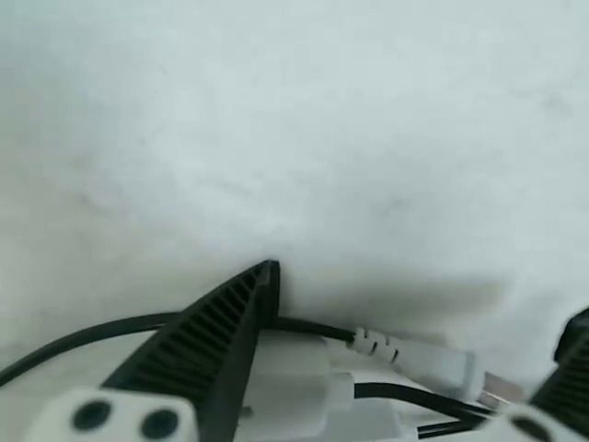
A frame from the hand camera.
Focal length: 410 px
Is it the case that the spot at <72, 366> lies farther from the camera than the spot at <425, 131>? True or false?
Answer:
True.
Depth of the spot at <444, 119> from the viewer? Round it. Answer in a sentence.
Answer:
It's 11 cm away.
Camera distance of the spot at <162, 423>? Round it. Tell me briefly.
Answer:
Estimated at 7 cm.
Can you tell how far the spot at <12, 410> is from the camera? Round it. Tell me briefly.
Answer:
14 cm or so.
What depth would a depth sensor at the camera report for the spot at <313, 29>? Round it. Answer in a sentence.
Answer:
The camera is 10 cm from the spot at <313, 29>.
Estimate depth: the spot at <323, 373>. Round it. Answer in a sentence.
Answer:
The depth is 13 cm.
Distance, the spot at <323, 373> to the spot at <425, 131>? Round it. Tell me briefly.
Answer:
~8 cm
